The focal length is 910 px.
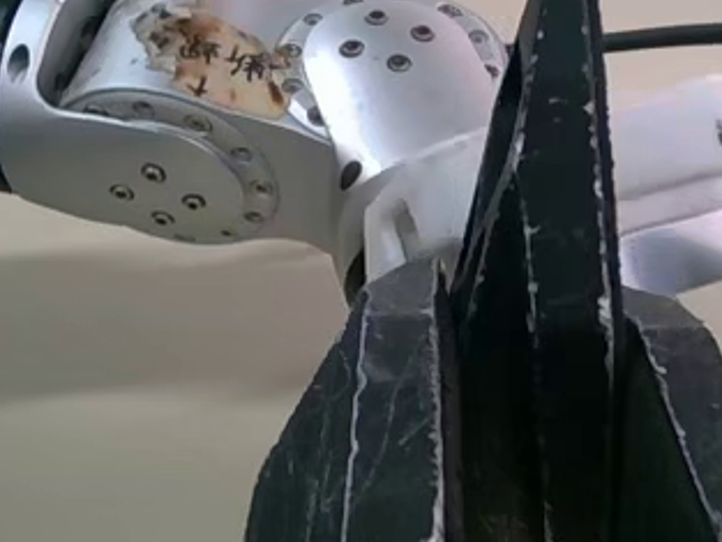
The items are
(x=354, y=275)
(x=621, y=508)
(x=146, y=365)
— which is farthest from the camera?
(x=146, y=365)

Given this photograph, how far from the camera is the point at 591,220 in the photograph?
78 millimetres

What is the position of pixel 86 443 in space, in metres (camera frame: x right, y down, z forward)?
(-0.068, 0.043, 0.238)

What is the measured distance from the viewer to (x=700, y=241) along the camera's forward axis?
0.425 ft

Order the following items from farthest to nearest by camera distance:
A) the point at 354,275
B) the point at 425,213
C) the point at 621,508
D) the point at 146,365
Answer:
the point at 146,365
the point at 354,275
the point at 425,213
the point at 621,508

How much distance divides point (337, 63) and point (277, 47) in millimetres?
16

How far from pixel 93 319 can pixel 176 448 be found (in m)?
0.061

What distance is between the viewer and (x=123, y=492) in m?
0.225

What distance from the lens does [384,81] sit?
0.625 ft

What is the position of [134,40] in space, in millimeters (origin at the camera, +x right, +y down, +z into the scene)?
(-49, -51, 202)

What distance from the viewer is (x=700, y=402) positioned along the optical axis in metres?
0.067

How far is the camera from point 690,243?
0.426 ft

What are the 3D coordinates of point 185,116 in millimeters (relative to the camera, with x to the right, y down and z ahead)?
(-37, -33, 196)

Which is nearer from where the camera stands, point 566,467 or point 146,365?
point 566,467

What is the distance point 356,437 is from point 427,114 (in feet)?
0.416

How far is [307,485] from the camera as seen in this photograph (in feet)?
0.212

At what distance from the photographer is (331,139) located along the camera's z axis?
192 millimetres

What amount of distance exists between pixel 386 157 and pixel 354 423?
0.119 m

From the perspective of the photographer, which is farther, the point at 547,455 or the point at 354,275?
the point at 354,275

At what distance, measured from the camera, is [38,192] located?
0.715 feet

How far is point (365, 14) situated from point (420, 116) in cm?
3.4

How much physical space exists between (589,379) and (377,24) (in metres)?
0.142

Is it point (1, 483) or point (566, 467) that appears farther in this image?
point (1, 483)
